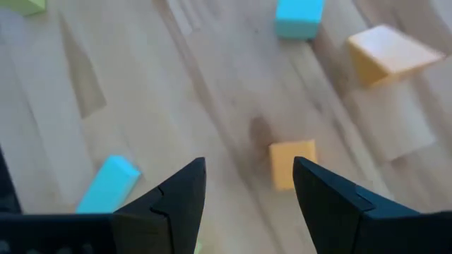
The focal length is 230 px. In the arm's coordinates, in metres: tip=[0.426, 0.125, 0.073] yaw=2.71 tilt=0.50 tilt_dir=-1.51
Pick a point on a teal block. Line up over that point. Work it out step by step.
Teal block: pixel (299, 17)
Spot straight below the gripper: (268, 157)
Gap right in the picture: about 0.025 m
Gap up in the picture: about 0.099 m
Picture right, in the arm's axes = (cos(yaw), sin(yaw)) = (cos(2.71), sin(2.71)) = (-0.908, 0.418)
Picture up, in the arm's axes = (-sin(yaw), cos(yaw)) = (-0.418, -0.908)
Move = gap right * picture right + gap up * picture up = 0.025 * (-0.908, 0.418) + 0.099 * (-0.418, -0.908) = (-0.064, -0.079) m
Target = tip + move = (0.426, 0.125) + (-0.064, -0.079) = (0.362, 0.046) m
Length of the move = sqrt((-0.064)^2 + (-0.079)^2) = 0.102 m
Already lined up (within 0.02 m)? 0.102 >= 0.02, so no
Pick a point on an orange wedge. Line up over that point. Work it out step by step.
Orange wedge: pixel (388, 52)
Spot straight below the gripper: (268, 157)
Gap right in the picture: about 0.081 m
Gap up in the picture: about 0.070 m
Picture right, in the arm's axes = (cos(yaw), sin(yaw)) = (cos(2.71), sin(2.71)) = (-0.908, 0.418)
Picture up, in the arm's axes = (-sin(yaw), cos(yaw)) = (-0.418, -0.908)
Move = gap right * picture right + gap up * picture up = 0.081 * (-0.908, 0.418) + 0.070 * (-0.418, -0.908) = (-0.103, -0.030) m
Target = tip + move = (0.426, 0.125) + (-0.103, -0.030) = (0.323, 0.095) m
Length of the move = sqrt((-0.103)^2 + (-0.030)^2) = 0.107 m
Already lined up (within 0.02 m)? 0.107 >= 0.02, so no
